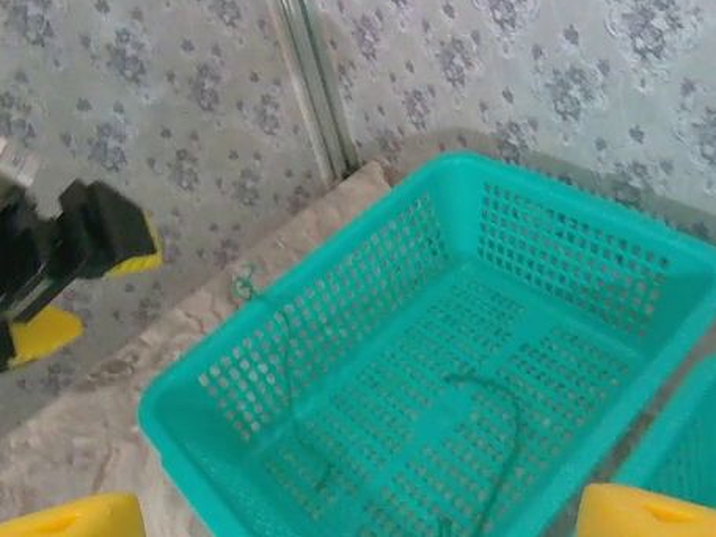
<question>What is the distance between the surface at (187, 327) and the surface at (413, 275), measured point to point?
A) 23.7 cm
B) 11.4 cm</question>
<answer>A</answer>
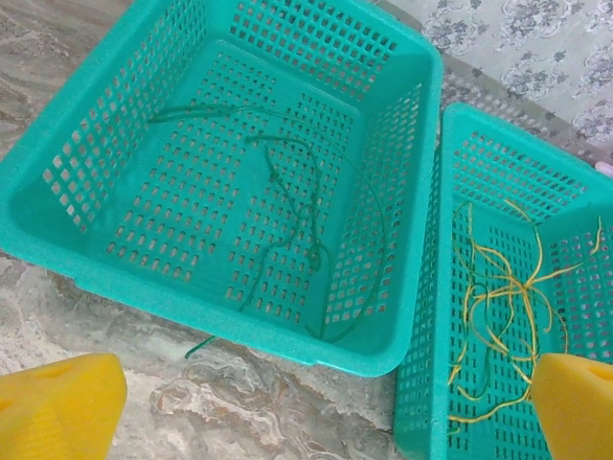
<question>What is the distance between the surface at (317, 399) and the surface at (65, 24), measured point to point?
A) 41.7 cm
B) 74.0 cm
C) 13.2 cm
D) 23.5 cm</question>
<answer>A</answer>
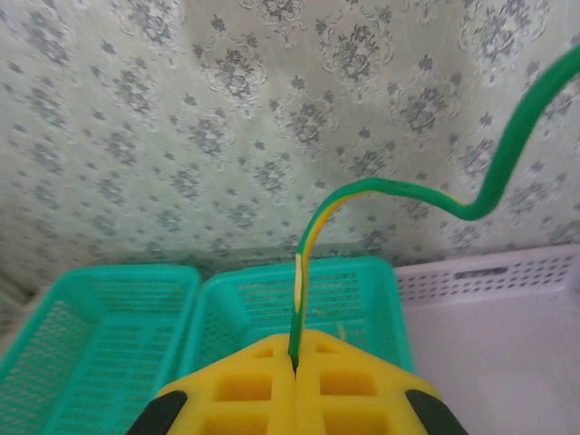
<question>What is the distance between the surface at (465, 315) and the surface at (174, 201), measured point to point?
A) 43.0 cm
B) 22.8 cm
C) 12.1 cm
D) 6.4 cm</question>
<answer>A</answer>
